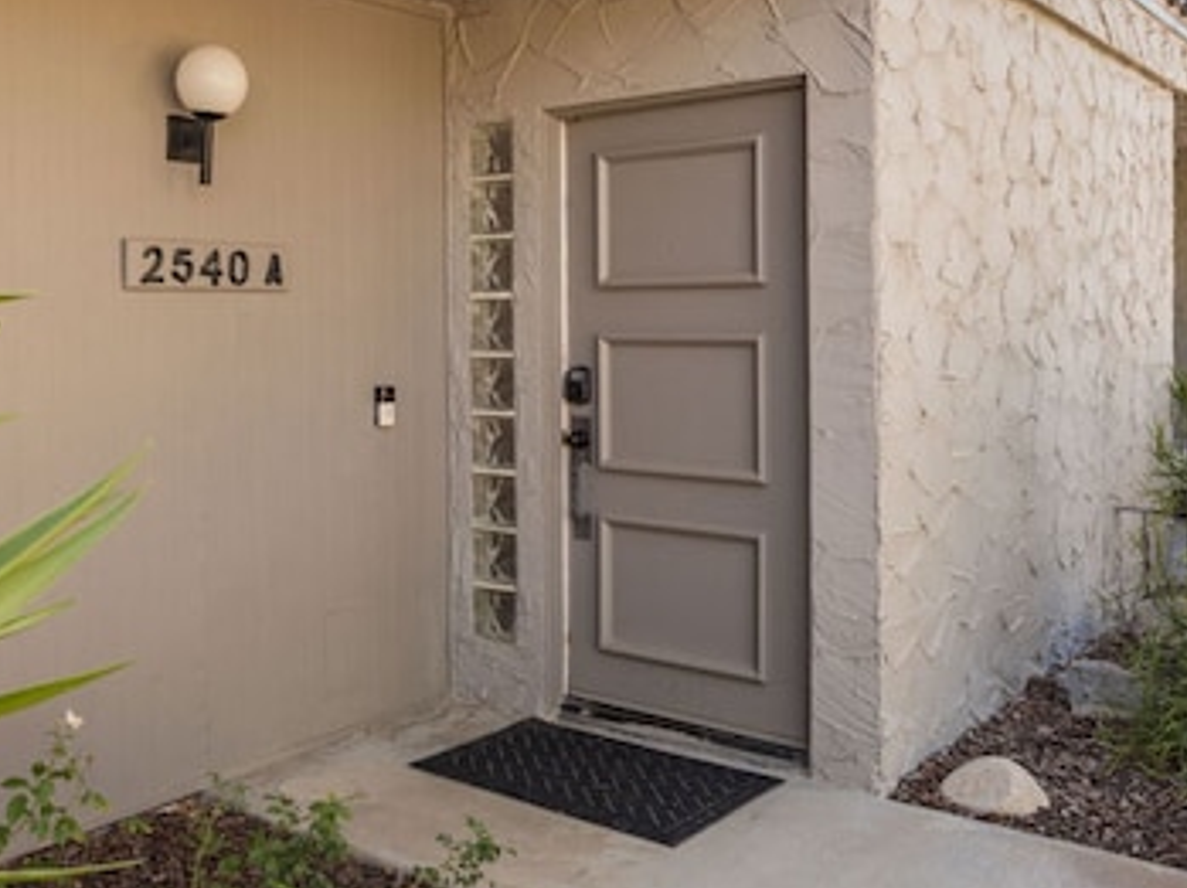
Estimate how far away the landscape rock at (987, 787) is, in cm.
360.0
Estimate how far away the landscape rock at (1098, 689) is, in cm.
435.5
